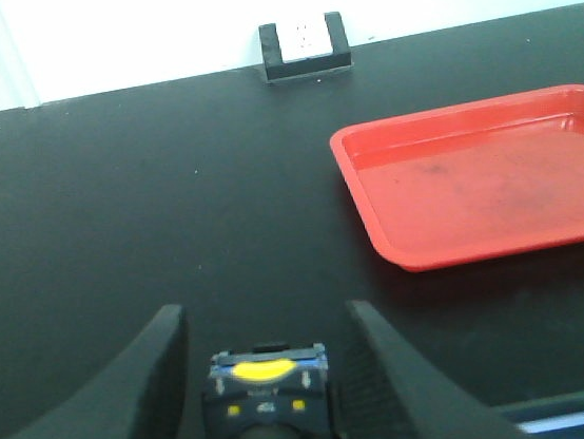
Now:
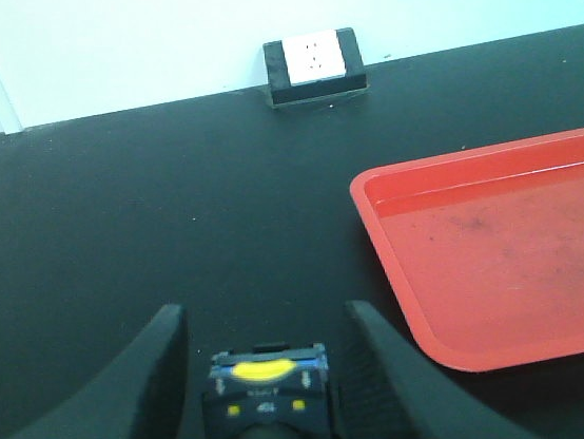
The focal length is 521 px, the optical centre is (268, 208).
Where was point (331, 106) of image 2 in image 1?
[319, 80]
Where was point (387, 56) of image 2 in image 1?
[371, 38]
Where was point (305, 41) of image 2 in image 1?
[296, 23]
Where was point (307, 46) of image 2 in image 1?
[297, 28]
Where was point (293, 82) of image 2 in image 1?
[285, 60]
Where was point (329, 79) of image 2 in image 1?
[317, 57]
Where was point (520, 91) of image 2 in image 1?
[485, 65]
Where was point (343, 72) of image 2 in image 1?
[330, 51]
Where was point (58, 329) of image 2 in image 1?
[84, 256]
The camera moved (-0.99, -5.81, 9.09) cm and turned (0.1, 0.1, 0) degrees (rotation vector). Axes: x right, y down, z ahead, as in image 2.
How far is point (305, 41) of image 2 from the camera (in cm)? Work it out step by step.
Match in image 1: (296, 23)
Lens distortion: small
Corrected for the turn = (296, 23) rotated by (-0.1, -0.1, 0) degrees = (295, 24)
Shift in y = 24 − 41 = -17 px
Pixels from centre = 24 − 208 = -184 px
Depth = (focal length × move down − pixels from centre × move ahead) / shift = (521 × (-5.81) − (-184) × 9.09) / (-17) = (-3027.01 − (-1672.56)) / (-17) = -1354.45 / (-17) = 79.7 cm
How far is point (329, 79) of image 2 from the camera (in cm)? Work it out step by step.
Match in image 1: (317, 57)
Lens distortion: small
Corrected for the turn = (317, 57) rotated by (-0.1, -0.1, 0) degrees = (316, 58)
Shift in y = 58 − 79 = -21 px
Pixels from centre = 58 − 208 = -150 px
Depth = (focal length × move down − pixels from centre × move ahead) / shift = (521 × (-5.81) − (-150) × 9.09) / (-21) = (-3027.01 − (-1363.5)) / (-21) = -1663.51 / (-21) = 79.2 cm
